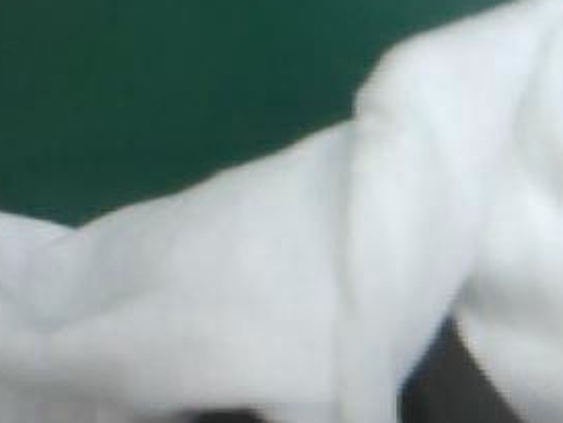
Query: Compute the depth of pixel [338, 79] in camera coordinates. (in centimetres)
Result: Approx. 13.9 cm
Query: Compute the depth of pixel [56, 204] in camera coordinates. (in centimetres)
Result: Approx. 15.3 cm
Query: Compute the depth of pixel [280, 70] in camera coordinates. (in centimetres)
Result: Approx. 14.1 cm
Query: Compute the depth of pixel [114, 214] in camera coordinates. (in centimetres)
Result: Approx. 14.5 cm
Query: Compute the depth of pixel [360, 56] in camera coordinates. (in centimetres)
Result: Approx. 13.7 cm
Query: Compute the depth of pixel [342, 103] in camera coordinates. (in centimetres)
Result: Approx. 13.9 cm
Query: Pixel [181, 40] — depth? (in centimetres)
Result: Approx. 14.5 cm
